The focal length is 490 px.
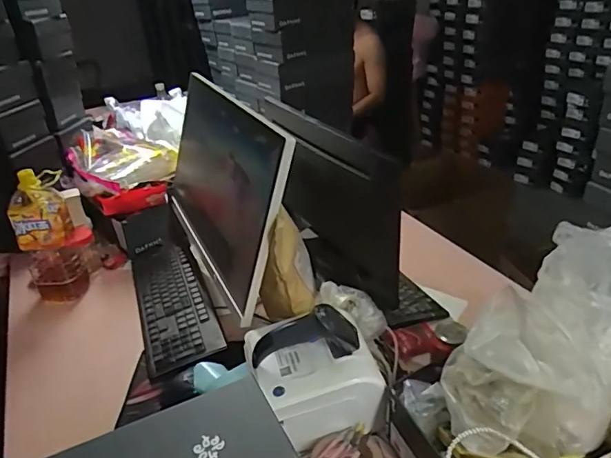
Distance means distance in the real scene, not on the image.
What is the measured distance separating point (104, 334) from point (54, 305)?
14.1 centimetres

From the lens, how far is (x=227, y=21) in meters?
1.749

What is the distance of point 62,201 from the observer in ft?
3.269

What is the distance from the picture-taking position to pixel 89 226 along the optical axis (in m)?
1.168

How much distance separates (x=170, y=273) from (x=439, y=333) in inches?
24.05

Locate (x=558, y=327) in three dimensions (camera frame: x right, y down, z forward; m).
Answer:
(0.302, 0.118, 0.585)

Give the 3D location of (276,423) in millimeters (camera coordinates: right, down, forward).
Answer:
(-33, 221, 557)

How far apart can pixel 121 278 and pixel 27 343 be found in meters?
0.243

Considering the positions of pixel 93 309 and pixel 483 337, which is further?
pixel 93 309

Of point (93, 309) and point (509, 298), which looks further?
point (93, 309)

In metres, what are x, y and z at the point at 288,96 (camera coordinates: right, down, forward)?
(-0.057, -0.448, 1.650)

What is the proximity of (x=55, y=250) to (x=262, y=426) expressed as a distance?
699 millimetres

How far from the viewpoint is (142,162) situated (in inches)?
50.74

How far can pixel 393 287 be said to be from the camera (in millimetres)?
930

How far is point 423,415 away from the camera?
0.684m

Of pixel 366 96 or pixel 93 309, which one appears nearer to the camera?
pixel 93 309

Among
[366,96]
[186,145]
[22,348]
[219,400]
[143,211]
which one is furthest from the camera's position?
[366,96]

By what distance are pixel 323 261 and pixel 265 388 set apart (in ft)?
1.488

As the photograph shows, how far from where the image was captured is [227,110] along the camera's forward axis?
931 millimetres

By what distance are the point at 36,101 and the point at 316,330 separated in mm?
853

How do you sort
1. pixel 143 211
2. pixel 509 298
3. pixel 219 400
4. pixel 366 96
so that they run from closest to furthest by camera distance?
pixel 219 400
pixel 509 298
pixel 143 211
pixel 366 96

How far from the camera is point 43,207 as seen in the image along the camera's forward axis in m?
0.930

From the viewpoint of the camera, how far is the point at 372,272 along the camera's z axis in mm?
955
